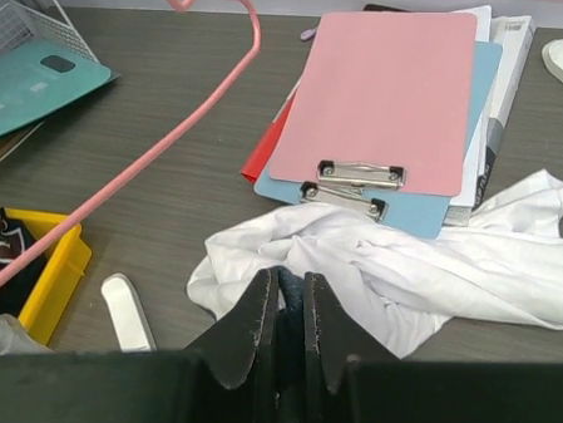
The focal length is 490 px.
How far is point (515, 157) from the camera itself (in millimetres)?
544

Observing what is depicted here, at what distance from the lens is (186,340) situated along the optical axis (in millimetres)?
520

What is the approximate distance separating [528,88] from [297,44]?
0.334m

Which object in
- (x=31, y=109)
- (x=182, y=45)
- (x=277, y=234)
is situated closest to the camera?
(x=277, y=234)

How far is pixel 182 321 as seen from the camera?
53.4 cm

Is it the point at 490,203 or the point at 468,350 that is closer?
the point at 468,350

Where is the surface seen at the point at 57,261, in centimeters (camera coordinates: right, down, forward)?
(-24.4, 5.5, 54.3)

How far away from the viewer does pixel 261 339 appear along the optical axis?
90 millimetres

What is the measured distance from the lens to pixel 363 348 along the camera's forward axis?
8.4cm

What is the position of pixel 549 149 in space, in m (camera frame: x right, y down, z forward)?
(0.302, -0.069, 0.538)

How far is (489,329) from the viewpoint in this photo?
0.450 metres

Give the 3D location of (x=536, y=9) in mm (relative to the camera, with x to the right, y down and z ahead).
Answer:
(343, -272, 645)

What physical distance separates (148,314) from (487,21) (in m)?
0.572

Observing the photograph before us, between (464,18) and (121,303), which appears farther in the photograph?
(464,18)

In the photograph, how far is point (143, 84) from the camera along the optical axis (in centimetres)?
77.9

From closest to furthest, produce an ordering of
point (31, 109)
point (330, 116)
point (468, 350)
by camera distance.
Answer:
point (468, 350)
point (330, 116)
point (31, 109)

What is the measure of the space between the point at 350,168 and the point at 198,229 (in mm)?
195

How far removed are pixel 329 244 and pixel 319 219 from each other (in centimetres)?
3.7

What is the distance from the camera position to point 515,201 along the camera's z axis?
478 mm

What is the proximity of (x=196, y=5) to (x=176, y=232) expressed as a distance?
0.458 metres

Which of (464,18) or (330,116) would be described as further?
(464,18)

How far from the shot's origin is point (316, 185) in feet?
1.823

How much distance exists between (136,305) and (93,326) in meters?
0.063
